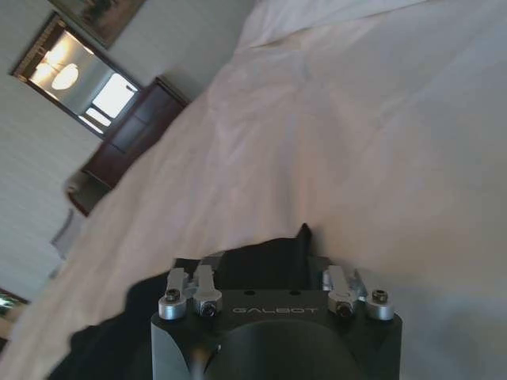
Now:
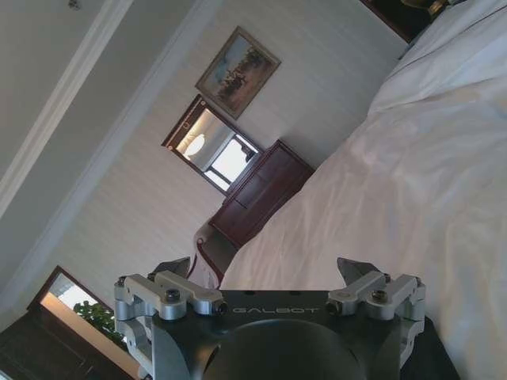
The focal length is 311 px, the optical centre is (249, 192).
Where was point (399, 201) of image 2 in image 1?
[208, 156]
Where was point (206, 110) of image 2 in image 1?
[66, 33]
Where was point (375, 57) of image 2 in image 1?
out of view
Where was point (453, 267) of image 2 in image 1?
[209, 235]
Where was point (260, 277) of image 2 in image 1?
[98, 235]
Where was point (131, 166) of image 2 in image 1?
out of view
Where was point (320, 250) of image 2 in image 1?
[143, 207]
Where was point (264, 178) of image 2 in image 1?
[143, 120]
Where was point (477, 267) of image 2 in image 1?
[221, 237]
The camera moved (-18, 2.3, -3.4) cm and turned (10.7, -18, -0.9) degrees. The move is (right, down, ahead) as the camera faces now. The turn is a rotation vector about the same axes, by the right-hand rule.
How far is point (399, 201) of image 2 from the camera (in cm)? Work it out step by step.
Same point in image 1: (208, 156)
Lens distortion: small
Corrected for the turn = (208, 156) rotated by (-10.7, 18, 0.9) degrees = (307, 215)
Shift in x = 307 - 399 = -92 px
Pixels from centre = 307 - 249 = 58 px
Depth = (focal length × move right - pixels from centre × move ahead) / shift = (311 × (-18) - 58 × (-3.4)) / (-92) = (-5598 - (-197.2)) / (-92) = -5400.8 / (-92) = 58.7 cm
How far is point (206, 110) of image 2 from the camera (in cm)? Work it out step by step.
Same point in image 1: (66, 33)
Lens distortion: small
Corrected for the turn = (66, 33) rotated by (-10.7, 18, 0.9) degrees = (189, 112)
Shift in x = 189 - 206 = -17 px
Pixels from centre = 189 - 249 = -60 px
Depth = (focal length × move right - pixels from centre × move ahead) / shift = (311 × (-18) - (-60) × (-3.4)) / (-17) = (-5598 - 204) / (-17) = -5802 / (-17) = 341.3 cm
